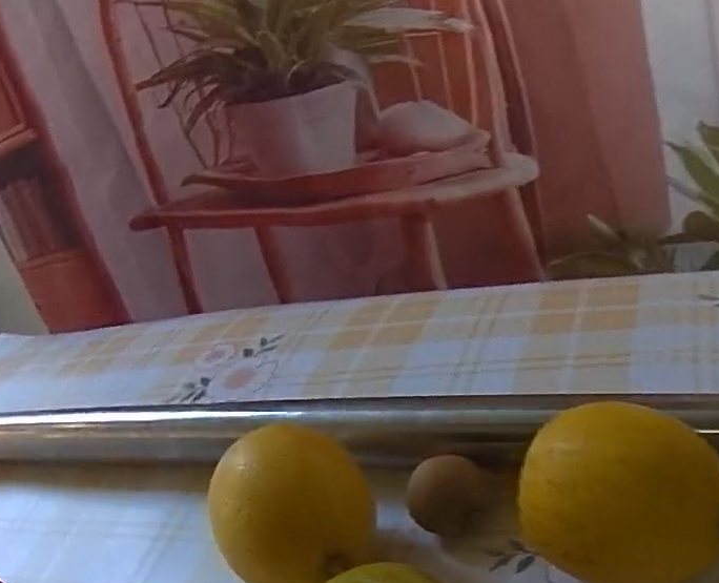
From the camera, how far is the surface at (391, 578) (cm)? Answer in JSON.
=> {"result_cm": 19.9}
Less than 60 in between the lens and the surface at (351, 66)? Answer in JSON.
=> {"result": true}
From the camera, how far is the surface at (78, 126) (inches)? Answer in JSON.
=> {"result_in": 34.0}
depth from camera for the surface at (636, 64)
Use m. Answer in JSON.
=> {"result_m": 0.589}
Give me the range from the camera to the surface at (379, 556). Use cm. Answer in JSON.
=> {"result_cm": 26.5}
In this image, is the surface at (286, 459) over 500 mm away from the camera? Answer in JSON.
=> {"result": false}
